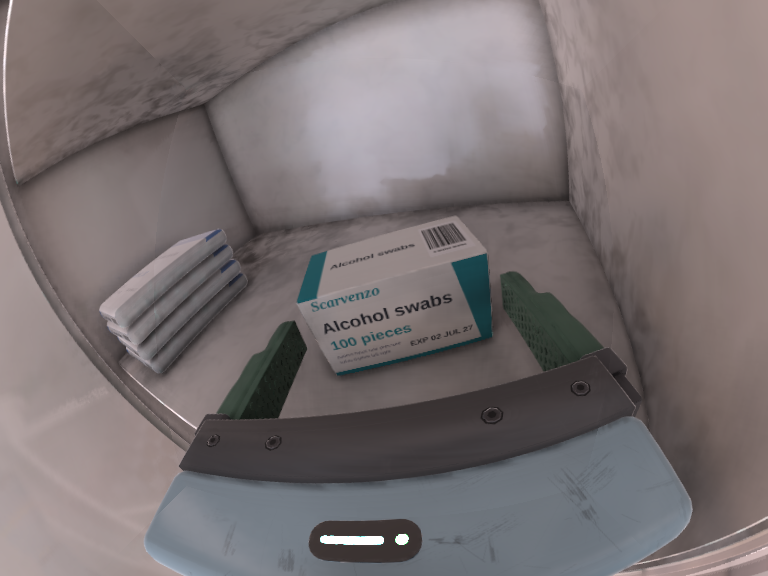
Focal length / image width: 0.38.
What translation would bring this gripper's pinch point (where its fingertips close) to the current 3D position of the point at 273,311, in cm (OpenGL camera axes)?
(-11.2, -0.8, -11.2)

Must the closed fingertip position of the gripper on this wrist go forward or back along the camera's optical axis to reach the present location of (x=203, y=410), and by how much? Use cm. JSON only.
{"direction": "forward", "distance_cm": 2.3}

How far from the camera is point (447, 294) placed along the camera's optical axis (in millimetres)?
148

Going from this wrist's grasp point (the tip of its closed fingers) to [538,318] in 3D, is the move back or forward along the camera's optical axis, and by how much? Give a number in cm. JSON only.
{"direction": "back", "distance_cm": 5.4}

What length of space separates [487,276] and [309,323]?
96 mm

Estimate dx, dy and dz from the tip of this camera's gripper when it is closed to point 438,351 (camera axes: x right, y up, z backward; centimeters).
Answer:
(2.5, -2.4, -1.8)

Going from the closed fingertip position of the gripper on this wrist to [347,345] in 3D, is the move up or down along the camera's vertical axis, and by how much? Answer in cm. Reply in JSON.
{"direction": "down", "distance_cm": 1.8}

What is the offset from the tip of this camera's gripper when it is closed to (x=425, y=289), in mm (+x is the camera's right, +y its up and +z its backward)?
(13, 13, 7)

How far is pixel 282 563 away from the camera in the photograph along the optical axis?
0.103 feet

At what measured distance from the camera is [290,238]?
43.4 centimetres

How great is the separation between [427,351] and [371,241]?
0.075 metres

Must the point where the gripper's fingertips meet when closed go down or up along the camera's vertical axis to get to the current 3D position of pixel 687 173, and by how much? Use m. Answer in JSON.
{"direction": "up", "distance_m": 0.056}

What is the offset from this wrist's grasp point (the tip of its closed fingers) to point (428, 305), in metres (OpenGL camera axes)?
(0.016, 0.005, 0.001)

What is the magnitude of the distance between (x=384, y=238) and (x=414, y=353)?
7.2cm

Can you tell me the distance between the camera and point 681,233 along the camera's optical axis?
0.071m

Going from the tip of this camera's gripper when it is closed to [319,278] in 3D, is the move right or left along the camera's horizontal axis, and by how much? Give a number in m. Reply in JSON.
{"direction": "left", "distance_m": 0.043}

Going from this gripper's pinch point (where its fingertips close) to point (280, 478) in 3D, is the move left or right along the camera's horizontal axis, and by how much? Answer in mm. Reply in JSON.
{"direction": "left", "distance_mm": 29}

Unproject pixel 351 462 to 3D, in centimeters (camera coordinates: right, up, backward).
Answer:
(-0.7, -3.5, -5.2)

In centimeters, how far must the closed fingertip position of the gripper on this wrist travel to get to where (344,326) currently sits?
2.9

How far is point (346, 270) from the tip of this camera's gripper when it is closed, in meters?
0.037
